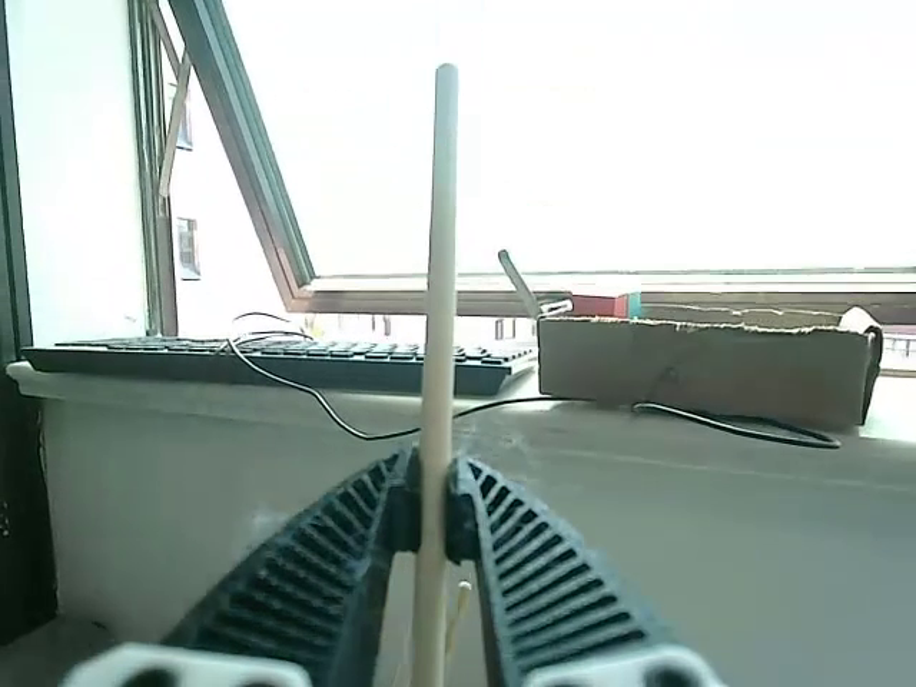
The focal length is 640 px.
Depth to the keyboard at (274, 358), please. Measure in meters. 0.484
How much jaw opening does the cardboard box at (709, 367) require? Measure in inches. 2.1
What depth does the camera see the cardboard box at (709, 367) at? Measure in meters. 0.363
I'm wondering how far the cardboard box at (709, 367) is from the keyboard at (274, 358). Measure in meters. 0.307
